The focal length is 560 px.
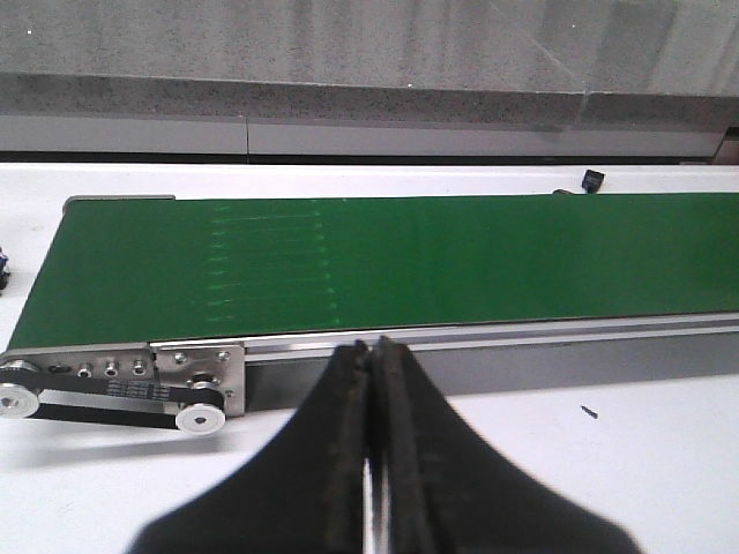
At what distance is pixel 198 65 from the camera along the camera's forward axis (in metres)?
0.587

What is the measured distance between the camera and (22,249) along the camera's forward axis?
1.590ft

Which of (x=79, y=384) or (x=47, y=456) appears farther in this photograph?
(x=47, y=456)

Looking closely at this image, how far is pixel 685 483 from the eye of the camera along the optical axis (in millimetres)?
370

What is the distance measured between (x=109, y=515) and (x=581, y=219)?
1.308 ft

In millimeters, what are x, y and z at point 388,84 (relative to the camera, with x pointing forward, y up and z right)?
(600, 176, 19)

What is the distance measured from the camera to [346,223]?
0.441m

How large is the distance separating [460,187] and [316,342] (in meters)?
0.341

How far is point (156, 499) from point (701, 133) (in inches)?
28.44

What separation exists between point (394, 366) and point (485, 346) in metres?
0.293

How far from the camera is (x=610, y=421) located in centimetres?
40.4

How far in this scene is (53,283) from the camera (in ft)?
1.180

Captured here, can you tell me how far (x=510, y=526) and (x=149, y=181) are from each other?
0.587 meters

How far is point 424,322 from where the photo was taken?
36.3 cm

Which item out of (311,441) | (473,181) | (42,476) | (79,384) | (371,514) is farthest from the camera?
(473,181)

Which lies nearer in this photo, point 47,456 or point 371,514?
point 371,514

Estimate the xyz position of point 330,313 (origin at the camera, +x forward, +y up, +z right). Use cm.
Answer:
(36.2, -4.0, -2.5)

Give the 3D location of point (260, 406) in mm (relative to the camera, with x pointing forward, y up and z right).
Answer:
(385, -105, -75)

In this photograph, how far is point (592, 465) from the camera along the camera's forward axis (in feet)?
1.231

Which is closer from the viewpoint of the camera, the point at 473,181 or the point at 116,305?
the point at 116,305

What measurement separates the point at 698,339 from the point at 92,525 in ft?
1.510

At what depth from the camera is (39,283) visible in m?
0.359

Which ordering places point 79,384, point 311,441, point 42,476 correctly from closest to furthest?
point 311,441
point 79,384
point 42,476
